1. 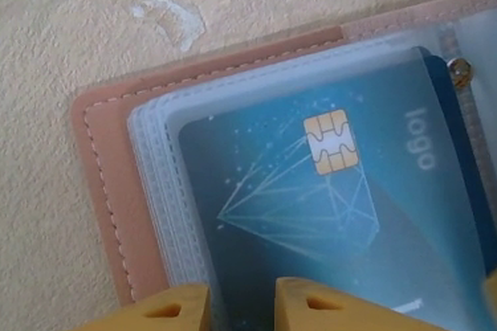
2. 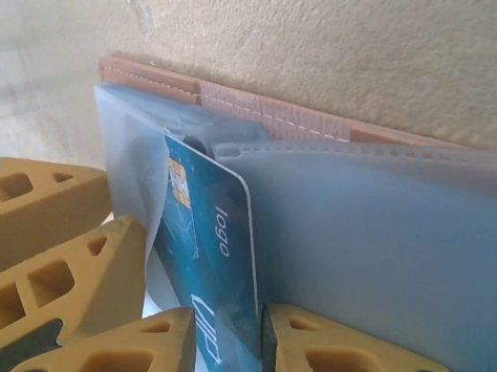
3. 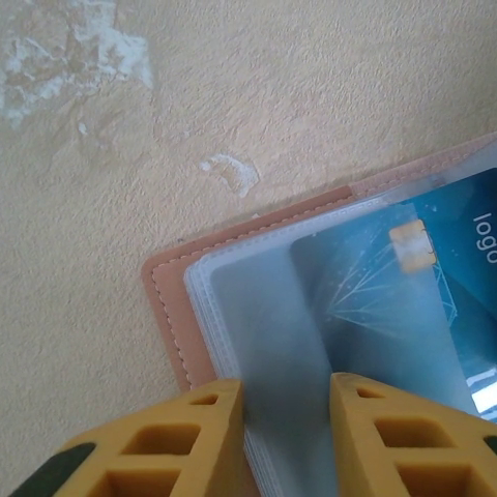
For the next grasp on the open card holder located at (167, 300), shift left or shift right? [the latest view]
Going by the photo, left.

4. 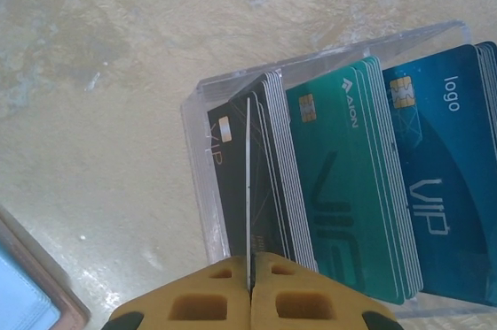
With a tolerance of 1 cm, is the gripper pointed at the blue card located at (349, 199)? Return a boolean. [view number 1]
false

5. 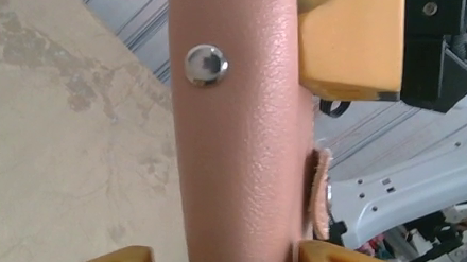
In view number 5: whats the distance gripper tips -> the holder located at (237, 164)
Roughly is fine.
Around 3 cm, I'd say.

